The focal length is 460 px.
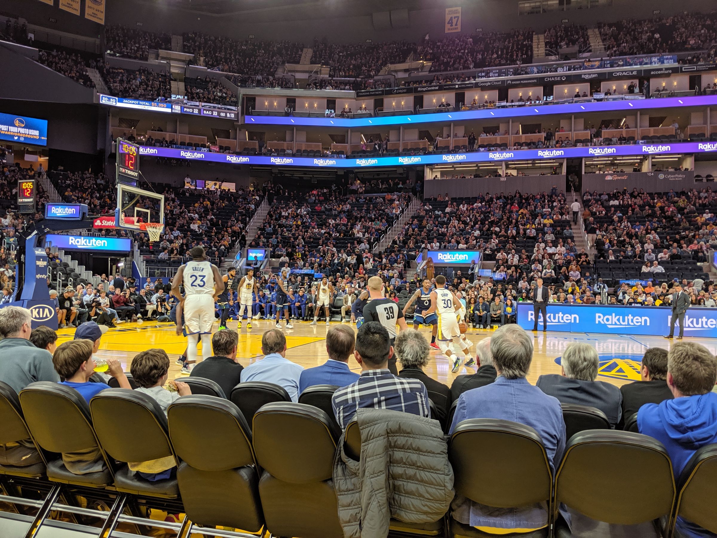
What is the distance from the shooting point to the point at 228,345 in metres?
4.15

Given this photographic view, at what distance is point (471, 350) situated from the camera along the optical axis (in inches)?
456

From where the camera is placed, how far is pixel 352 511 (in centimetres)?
220

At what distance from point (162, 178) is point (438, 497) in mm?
37844

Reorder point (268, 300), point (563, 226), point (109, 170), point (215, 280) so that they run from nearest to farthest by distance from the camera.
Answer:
point (215, 280)
point (268, 300)
point (563, 226)
point (109, 170)

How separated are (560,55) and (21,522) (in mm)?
41788

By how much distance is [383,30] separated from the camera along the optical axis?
136 feet

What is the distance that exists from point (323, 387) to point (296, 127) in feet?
118

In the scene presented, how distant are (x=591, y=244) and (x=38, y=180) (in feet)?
108

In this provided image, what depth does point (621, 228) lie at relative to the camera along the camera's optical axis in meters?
23.6

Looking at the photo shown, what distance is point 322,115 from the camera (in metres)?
35.2

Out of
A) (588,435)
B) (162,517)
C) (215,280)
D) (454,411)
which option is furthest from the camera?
(215,280)

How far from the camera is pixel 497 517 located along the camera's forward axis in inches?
88.0

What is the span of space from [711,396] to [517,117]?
110 feet

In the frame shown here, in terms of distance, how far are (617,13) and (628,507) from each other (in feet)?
148

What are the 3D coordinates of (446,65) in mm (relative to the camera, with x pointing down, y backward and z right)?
(-16460, -37250, 7124)

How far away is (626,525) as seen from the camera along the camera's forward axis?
2.14 m

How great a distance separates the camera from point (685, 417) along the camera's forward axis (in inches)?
88.8

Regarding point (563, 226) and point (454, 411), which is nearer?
point (454, 411)

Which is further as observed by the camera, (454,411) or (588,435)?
(454,411)

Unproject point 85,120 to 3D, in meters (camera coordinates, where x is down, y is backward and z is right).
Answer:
(-10.71, -33.09, -19.61)

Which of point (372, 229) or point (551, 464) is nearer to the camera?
point (551, 464)

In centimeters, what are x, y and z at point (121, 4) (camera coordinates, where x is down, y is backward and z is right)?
(-2153, -3741, -1930)
